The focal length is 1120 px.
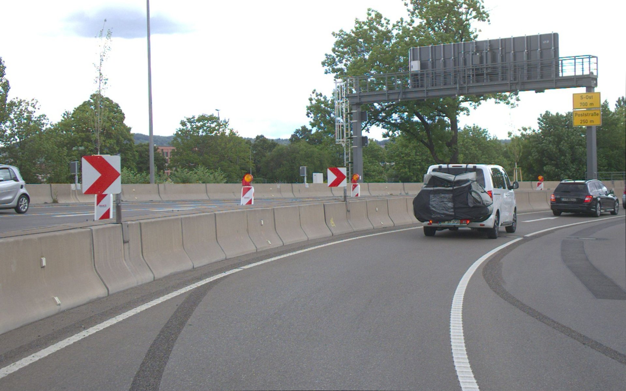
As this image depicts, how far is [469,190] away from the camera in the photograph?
85.6 ft

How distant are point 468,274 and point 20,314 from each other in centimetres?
928

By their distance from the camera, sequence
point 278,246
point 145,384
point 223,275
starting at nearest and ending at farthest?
1. point 145,384
2. point 223,275
3. point 278,246

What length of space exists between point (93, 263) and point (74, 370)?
4761mm

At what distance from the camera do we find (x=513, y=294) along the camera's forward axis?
1523cm

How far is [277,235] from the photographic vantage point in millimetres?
22680

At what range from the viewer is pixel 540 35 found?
58.4 metres

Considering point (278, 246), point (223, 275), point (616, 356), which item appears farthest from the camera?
point (278, 246)

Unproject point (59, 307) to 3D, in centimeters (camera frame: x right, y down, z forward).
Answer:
(-255, 117, 1131)

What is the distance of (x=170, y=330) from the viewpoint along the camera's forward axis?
10.9 metres

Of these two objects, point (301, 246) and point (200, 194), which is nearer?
point (301, 246)

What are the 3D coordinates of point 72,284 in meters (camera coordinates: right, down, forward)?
(-2.62, 1.01, 12.27)

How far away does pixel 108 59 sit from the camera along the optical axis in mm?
48087

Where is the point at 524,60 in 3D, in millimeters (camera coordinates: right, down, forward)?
(11219, -6858, 58831)

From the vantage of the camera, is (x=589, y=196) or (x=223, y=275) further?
(x=589, y=196)

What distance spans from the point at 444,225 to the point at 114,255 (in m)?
13.4

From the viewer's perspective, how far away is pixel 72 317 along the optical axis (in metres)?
11.7

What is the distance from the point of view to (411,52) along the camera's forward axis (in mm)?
72922

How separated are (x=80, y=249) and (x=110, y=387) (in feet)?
15.8

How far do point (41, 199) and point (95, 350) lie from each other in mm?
26887

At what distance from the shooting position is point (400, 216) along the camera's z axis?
1299 inches

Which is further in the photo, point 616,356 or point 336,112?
point 336,112

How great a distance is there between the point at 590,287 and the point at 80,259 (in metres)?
7.86
